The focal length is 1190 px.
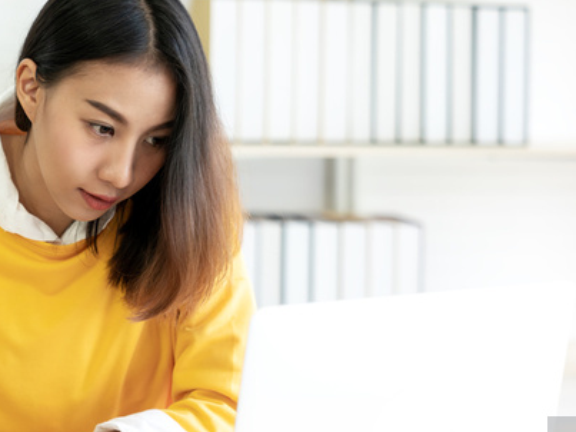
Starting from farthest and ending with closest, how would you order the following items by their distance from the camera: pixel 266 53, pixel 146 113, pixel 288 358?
pixel 266 53, pixel 146 113, pixel 288 358

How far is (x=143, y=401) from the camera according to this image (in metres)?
1.52

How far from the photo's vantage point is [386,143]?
8.26ft

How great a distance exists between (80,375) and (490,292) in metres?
0.64

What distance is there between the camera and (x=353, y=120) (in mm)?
2503

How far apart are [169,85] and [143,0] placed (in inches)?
4.1

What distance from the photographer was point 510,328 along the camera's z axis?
101 cm

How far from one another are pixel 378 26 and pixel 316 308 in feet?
5.42

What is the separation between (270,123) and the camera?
247 cm

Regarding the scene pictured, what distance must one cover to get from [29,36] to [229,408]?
1.65 feet

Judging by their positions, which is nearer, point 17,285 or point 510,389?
point 510,389

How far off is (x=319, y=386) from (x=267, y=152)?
1.53 m

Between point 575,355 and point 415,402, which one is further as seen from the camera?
point 575,355

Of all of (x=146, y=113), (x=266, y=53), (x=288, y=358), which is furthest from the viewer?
(x=266, y=53)

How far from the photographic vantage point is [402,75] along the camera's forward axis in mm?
2507

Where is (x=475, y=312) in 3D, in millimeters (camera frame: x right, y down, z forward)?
(156, 80, 984)

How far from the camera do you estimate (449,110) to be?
2.53 metres

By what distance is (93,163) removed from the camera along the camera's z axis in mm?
1350

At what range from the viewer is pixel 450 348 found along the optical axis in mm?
972

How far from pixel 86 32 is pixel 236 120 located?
1.11 meters

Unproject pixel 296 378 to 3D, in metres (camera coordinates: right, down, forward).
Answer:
(0.01, 0.12, 0.91)

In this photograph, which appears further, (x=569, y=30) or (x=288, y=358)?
(x=569, y=30)

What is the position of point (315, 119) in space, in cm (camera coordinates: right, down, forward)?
(6, -20, 249)
